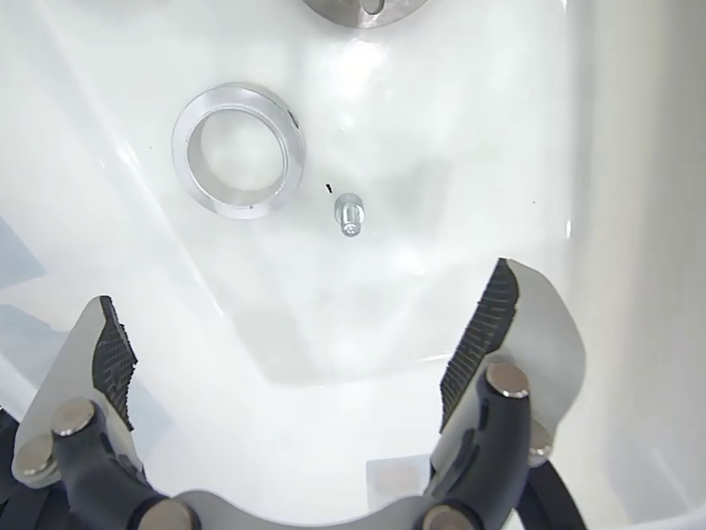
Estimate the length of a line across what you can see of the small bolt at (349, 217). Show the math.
True size ≈ 1.8 cm
Edge pixels: (349, 193), (349, 237)
Apparent size = 237 − 193 = 44 px
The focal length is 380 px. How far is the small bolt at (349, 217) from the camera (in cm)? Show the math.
Distance = focal length × true size ÷ apparent size = 380 × 1.8 ÷ 44 = 15.5 cm
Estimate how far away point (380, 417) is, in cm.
24.5
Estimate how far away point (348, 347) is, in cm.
21.1
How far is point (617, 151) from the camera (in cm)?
13.9
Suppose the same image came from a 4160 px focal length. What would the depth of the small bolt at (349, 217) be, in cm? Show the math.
Distance = focal length × true size ÷ apparent size = 4160 × 1.8 ÷ 44 = 170.2 cm
